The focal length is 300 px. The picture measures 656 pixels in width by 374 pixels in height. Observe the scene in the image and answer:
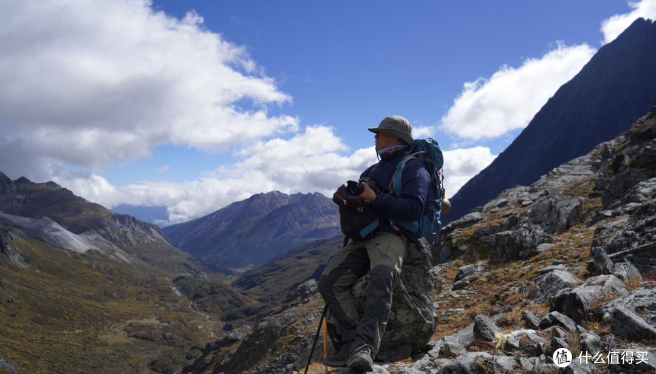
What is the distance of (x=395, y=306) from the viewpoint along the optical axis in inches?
246

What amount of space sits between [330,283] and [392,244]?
1424mm

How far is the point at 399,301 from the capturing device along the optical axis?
631 cm

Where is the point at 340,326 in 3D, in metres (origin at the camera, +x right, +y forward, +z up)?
(0.25, 6.00, -2.79)

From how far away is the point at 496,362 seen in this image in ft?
15.2

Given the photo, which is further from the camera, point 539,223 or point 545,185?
point 545,185

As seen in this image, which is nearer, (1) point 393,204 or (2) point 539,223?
(1) point 393,204

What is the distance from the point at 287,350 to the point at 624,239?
24.9 m

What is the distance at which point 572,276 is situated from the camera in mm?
8891

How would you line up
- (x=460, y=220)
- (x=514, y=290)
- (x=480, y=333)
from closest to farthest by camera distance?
(x=480, y=333) < (x=514, y=290) < (x=460, y=220)

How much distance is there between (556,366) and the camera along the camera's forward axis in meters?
4.29

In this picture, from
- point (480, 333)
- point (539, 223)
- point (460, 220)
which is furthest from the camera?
point (460, 220)

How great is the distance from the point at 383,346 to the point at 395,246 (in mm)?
2365

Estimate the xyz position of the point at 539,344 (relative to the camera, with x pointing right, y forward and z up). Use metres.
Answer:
(3.43, 4.88, -2.56)

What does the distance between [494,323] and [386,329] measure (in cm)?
285

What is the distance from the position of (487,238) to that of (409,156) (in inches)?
973

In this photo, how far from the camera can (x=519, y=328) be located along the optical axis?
6.41 metres

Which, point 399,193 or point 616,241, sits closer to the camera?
point 399,193

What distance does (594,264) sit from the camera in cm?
877

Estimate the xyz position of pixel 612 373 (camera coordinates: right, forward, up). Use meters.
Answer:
(3.65, 3.86, -2.40)

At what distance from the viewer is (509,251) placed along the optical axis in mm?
20188

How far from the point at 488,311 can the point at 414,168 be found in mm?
9665

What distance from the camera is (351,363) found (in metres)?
4.50
